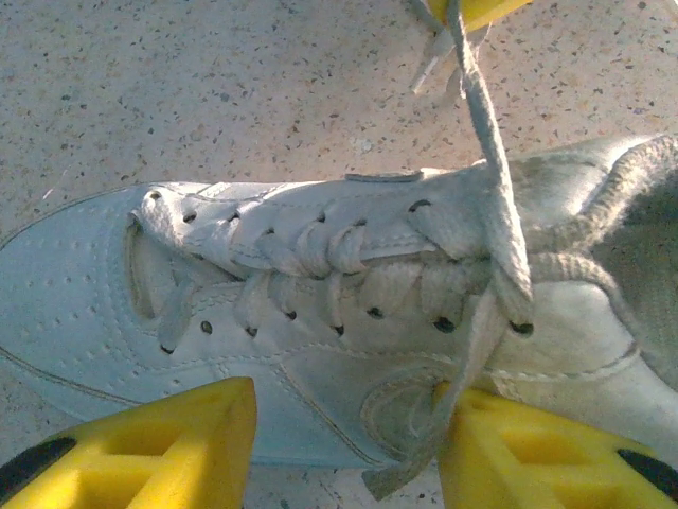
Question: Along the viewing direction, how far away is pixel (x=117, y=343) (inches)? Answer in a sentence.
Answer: Pixel (x=117, y=343) sits 4.6 inches from the camera.

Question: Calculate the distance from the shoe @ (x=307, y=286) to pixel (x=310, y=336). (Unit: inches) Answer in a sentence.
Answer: The direct distance between the shoe @ (x=307, y=286) and pixel (x=310, y=336) works out to 0.5 inches.

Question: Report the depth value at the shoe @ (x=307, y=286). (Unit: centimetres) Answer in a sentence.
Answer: Looking through the camera, the shoe @ (x=307, y=286) is about 8.9 centimetres away.

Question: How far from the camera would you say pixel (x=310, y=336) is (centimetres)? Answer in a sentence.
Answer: Pixel (x=310, y=336) lies at roughly 9.4 centimetres from the camera.

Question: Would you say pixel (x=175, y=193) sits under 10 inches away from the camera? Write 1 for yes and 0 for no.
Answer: 1

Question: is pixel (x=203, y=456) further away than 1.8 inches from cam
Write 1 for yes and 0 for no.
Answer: 1

